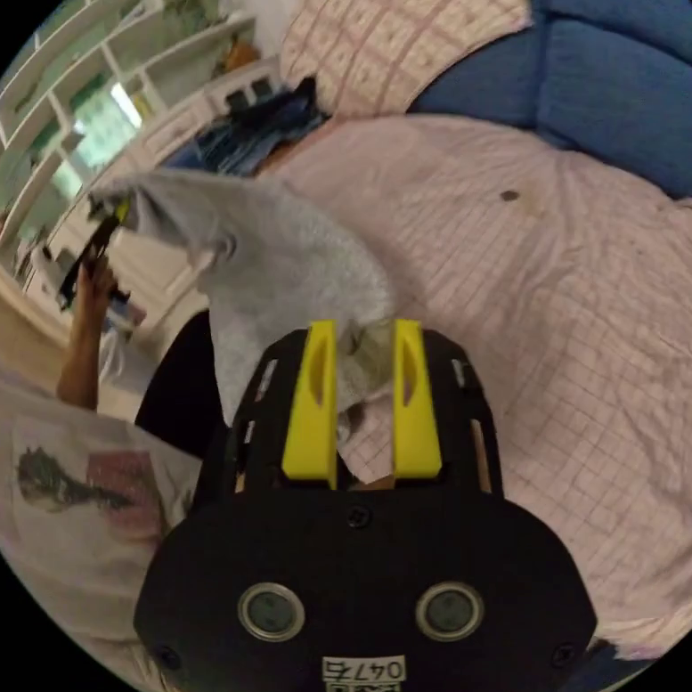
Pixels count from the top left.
I'd like the distance from the camera to pixel (167, 376). Report lengths in cm. No need to be exact. Reply in plain English. In camera coordinates, pixel (167, 376) has a depth of 55 cm.
I'd like the distance from the camera to pixel (557, 426). Report lengths in cm. No need to be exact. Reply in plain English. In camera coordinates, pixel (557, 426) has a depth of 23 cm.
I'd like the distance from the camera to pixel (391, 140). Report lengths in cm. No need to be exact. Reply in plain English. In camera coordinates, pixel (391, 140) has a depth of 64 cm.
I'd like the distance from the camera to pixel (397, 178). Report lengths in cm. No need to be exact. Reply in plain English. In camera coordinates, pixel (397, 178) has a depth of 52 cm.
I'd like the distance from the camera to pixel (403, 169). Report lengths in cm. No need to be exact. Reply in plain English. In camera coordinates, pixel (403, 169) has a depth of 53 cm.
I'd like the distance from the camera to pixel (385, 229). Report lengths in cm. No need to be exact. Reply in plain English. In camera coordinates, pixel (385, 229) has a depth of 45 cm.
Find the distance between pixel (528, 217) and the camera. Report lengths in cm. No need to be exact. Reply in plain English. The camera is separated from pixel (528, 217) by 35 cm.
